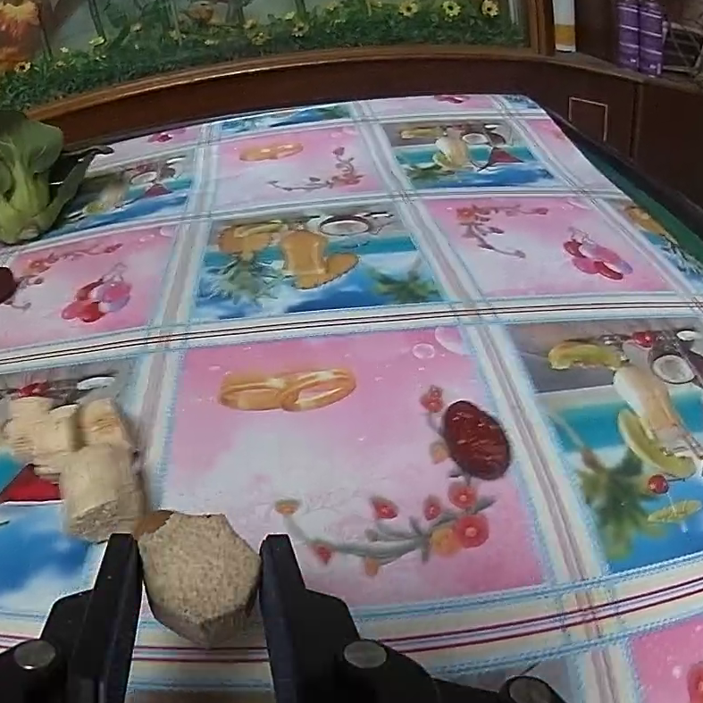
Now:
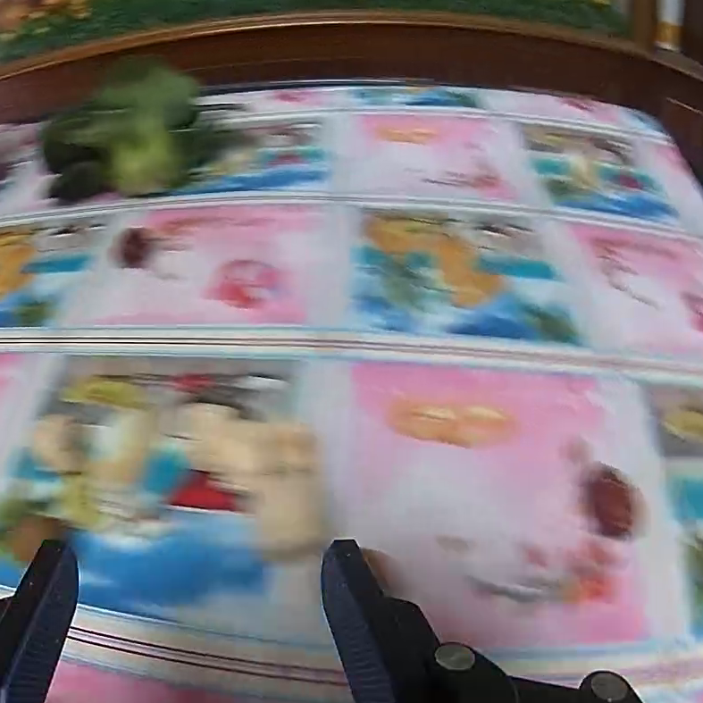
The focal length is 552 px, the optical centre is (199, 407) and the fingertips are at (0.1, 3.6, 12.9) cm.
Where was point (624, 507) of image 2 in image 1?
[492, 444]
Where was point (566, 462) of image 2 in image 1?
[418, 409]
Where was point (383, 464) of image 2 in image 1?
[213, 438]
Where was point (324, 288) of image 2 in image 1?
[169, 293]
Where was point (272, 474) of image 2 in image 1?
[84, 460]
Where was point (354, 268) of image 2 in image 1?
[201, 272]
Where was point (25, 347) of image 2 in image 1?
out of view
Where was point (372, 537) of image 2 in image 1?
[199, 506]
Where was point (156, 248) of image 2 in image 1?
[23, 284]
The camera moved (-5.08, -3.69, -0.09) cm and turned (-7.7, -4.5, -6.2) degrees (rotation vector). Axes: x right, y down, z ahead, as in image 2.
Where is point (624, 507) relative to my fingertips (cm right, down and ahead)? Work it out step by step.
In image 1: (492, 444)
Lens distortion: too large to triangulate
Depth by eye: about 16.6 cm
Right of the camera: about 16.7 cm
Down from the camera: about 3.9 cm
From the fingertips = (right, down, depth) - fingertips = (16.7, 3.9, 16.6) - (0.1, 3.6, 12.9) = (16.6, 0.3, 3.7) cm
Between the fingers? no
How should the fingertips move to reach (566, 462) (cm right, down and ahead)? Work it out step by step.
In image 1: (418, 409)
Lens distortion: too large to triangulate
Depth by eye: about 18.6 cm
Right of the camera: about 14.8 cm
Down from the camera: about 2.2 cm
From the fingertips = (right, down, depth) - fingertips = (14.8, 2.2, 18.6) - (0.1, 3.6, 12.9) = (14.7, -1.4, 5.7) cm
Between the fingers? no
